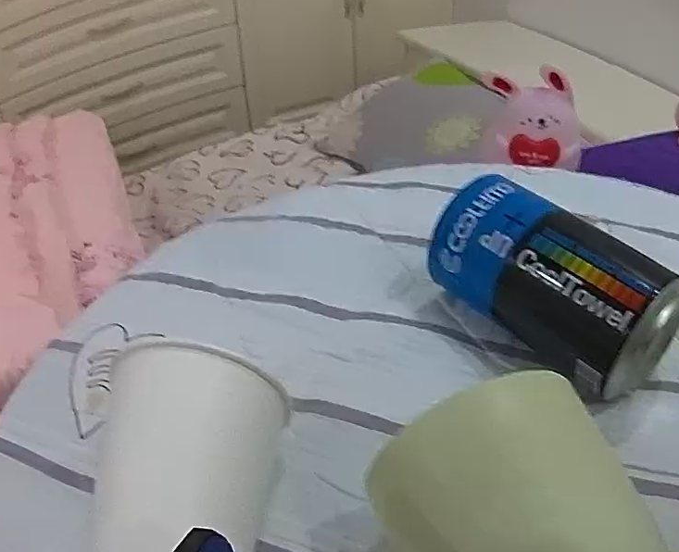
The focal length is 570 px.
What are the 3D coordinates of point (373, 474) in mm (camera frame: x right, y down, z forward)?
(9, 58, 162)

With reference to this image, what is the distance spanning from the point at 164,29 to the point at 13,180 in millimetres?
871

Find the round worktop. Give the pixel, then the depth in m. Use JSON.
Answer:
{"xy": [314, 316], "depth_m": 0.289}

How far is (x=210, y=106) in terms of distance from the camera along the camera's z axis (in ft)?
5.96

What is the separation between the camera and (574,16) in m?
1.41

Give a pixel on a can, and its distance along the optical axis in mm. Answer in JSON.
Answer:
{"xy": [555, 283], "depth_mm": 221}

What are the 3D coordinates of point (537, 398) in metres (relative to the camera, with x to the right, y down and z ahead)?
(0.055, 0.034, 0.149)

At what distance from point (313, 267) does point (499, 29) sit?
154.7 cm

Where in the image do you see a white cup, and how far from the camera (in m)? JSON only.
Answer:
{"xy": [175, 464], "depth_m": 0.166}

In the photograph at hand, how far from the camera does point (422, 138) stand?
1080mm

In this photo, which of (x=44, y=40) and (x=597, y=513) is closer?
(x=597, y=513)

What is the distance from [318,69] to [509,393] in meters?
1.91

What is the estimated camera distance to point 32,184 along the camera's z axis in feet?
3.11

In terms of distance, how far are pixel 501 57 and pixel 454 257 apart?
1276mm

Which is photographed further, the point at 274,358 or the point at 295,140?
the point at 295,140

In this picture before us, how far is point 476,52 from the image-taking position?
1395mm

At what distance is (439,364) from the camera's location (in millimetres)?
255

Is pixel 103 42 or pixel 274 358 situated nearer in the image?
pixel 274 358

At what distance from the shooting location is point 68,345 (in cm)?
29.5

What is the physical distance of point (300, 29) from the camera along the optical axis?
1.79 meters
